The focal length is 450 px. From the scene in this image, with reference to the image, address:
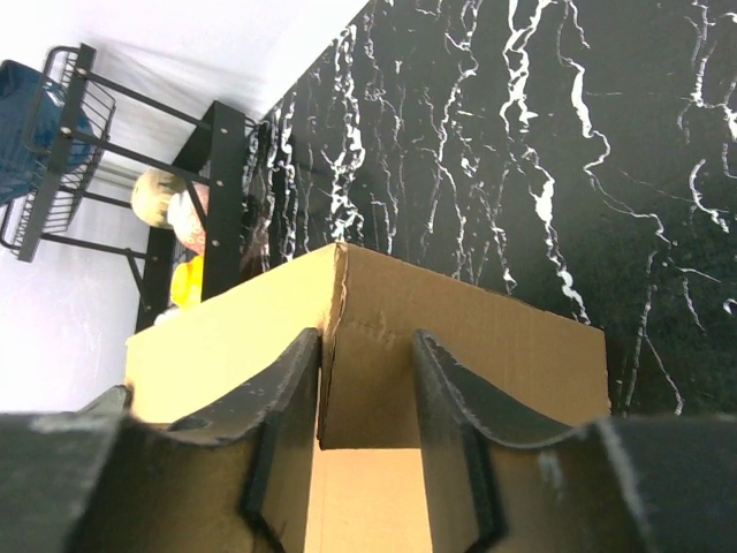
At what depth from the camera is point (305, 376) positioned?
0.379 ft

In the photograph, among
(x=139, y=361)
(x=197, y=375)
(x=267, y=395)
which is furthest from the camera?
(x=139, y=361)

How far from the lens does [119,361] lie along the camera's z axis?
29.91 inches

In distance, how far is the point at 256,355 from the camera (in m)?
0.171

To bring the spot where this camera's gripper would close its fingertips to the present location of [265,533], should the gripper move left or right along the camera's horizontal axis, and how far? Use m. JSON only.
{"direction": "left", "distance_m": 0.017}

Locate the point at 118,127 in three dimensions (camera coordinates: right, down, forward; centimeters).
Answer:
(-41.8, -25.2, 73.1)

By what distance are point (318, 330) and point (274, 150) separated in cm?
55.5

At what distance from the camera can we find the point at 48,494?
3.2 cm

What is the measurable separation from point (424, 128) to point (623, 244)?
8.27 inches

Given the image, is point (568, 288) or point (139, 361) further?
point (139, 361)

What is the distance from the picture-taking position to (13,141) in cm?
55.7

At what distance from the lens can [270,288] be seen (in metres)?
0.169

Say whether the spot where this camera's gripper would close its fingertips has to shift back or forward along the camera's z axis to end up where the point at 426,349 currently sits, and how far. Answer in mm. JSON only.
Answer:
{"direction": "back", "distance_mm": 25}

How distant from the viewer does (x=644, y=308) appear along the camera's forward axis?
23.3 cm

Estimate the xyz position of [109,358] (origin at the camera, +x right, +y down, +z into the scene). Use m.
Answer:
(-0.442, 0.130, 0.752)

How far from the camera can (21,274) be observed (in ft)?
2.310

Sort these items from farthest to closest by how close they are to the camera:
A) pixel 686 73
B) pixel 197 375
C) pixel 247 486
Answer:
pixel 686 73
pixel 197 375
pixel 247 486

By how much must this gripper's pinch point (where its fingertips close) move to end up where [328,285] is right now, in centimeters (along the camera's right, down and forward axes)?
(-1.2, -1.8, -1.2)

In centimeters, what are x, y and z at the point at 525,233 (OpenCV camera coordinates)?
(10.0, -3.2, 29.7)

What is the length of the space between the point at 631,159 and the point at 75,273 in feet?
2.691

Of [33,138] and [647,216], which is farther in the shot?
[33,138]

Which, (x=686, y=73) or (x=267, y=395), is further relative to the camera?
(x=686, y=73)

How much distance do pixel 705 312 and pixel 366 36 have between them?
1.461ft

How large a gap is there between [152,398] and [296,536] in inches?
7.48

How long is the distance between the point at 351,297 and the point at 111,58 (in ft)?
2.181

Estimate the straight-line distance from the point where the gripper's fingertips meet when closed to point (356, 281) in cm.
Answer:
2.3

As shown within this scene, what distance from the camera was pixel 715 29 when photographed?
9.17 inches
